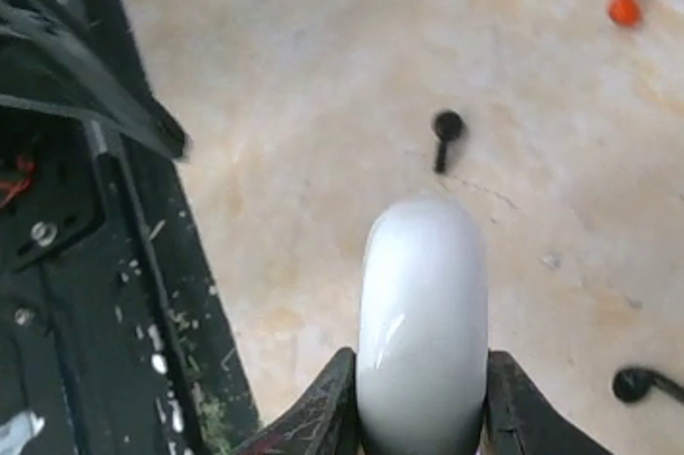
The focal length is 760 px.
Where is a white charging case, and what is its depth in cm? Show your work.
Position in the image: (423, 304)
Endpoints: (360, 341), (487, 341)
Apparent span = 487 - 360 = 127 px
True span ≈ 1.9 cm
Depth = focal length · true span / apparent span = 760 · 1.9 / 127 = 11.4 cm
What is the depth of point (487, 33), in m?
0.395
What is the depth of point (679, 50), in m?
0.357
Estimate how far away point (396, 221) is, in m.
0.120
